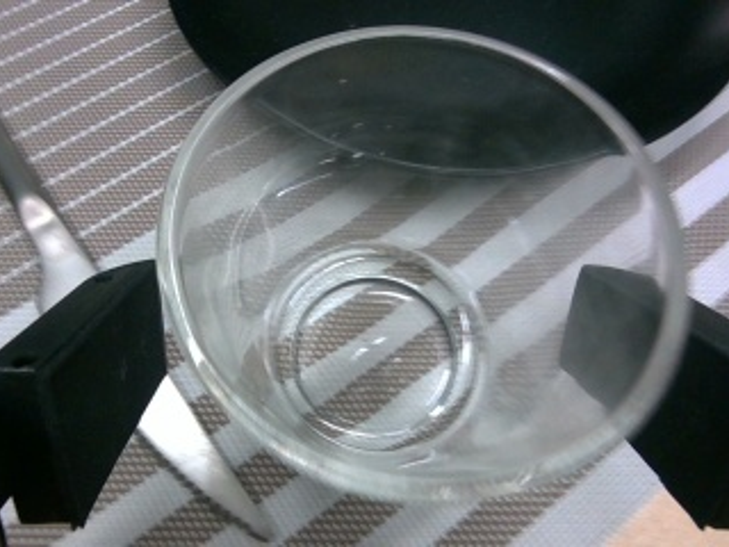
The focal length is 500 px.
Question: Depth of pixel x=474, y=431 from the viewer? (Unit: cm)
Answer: ~12.4 cm

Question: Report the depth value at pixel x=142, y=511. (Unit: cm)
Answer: ~12.7 cm

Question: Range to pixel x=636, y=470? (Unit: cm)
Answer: ~14.0 cm

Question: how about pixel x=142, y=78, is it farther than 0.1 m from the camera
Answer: yes

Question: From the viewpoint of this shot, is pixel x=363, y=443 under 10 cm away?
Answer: no

